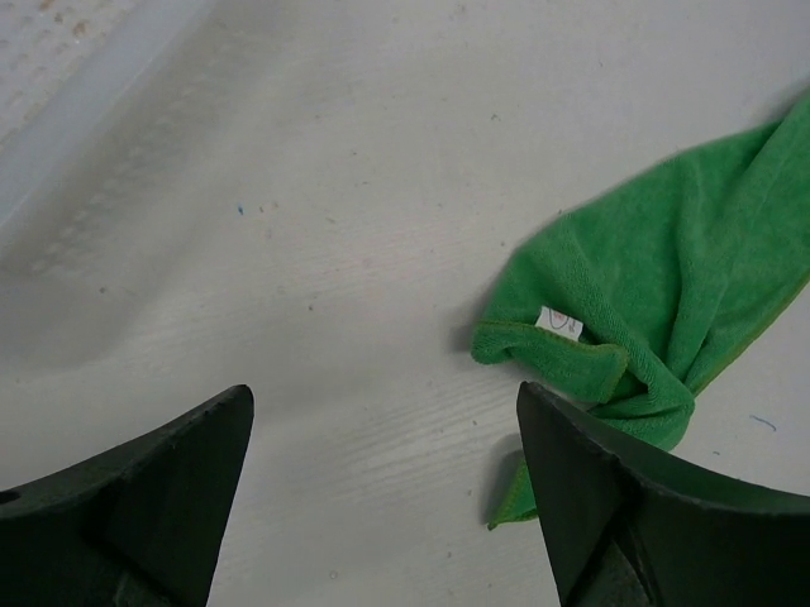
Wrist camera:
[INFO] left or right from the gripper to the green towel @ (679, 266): right
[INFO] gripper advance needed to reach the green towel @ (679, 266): 5.8 inches
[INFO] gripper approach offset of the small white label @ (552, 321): 3.3 inches
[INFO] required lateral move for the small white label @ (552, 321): right
